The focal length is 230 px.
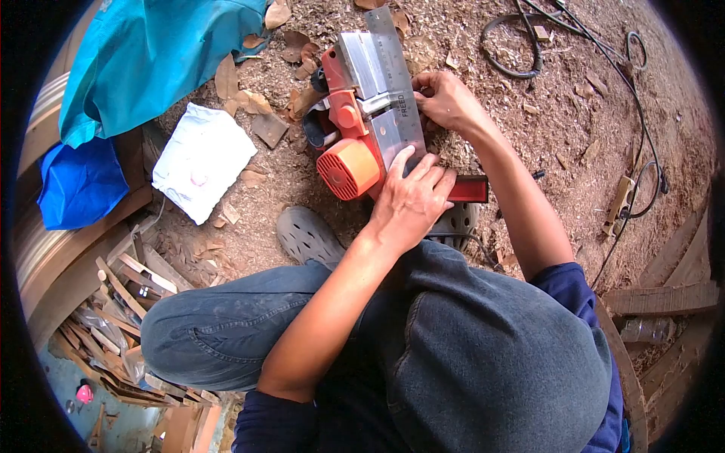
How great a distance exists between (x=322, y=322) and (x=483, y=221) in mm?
363

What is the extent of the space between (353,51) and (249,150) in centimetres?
29.4

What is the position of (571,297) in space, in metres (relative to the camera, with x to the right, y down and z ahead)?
(0.235, 0.083, 0.187)

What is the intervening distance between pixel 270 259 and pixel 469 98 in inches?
22.61

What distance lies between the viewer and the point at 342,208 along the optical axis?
0.467 meters

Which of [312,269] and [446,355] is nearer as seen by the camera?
[446,355]

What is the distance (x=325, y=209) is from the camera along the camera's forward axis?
18.58 inches

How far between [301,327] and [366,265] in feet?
0.375

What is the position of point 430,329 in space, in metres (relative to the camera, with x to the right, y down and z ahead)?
(0.042, 0.072, 0.148)

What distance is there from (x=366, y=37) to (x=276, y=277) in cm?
39.1

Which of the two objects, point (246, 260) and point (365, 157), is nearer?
point (365, 157)

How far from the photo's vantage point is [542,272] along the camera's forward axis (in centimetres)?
25.0

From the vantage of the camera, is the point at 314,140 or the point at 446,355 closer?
the point at 446,355

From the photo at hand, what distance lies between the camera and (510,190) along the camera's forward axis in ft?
0.847

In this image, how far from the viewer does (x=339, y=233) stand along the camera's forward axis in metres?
0.489

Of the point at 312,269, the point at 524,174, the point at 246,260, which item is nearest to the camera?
the point at 524,174

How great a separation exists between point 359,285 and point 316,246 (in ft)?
0.691

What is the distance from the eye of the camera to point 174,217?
1.794ft

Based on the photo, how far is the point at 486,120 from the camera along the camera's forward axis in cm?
24.7

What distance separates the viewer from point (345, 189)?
0.294m

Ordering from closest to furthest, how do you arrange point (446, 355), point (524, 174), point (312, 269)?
point (446, 355), point (524, 174), point (312, 269)

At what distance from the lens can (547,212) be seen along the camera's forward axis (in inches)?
9.37

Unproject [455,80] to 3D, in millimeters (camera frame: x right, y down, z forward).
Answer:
(114, -198, 255)
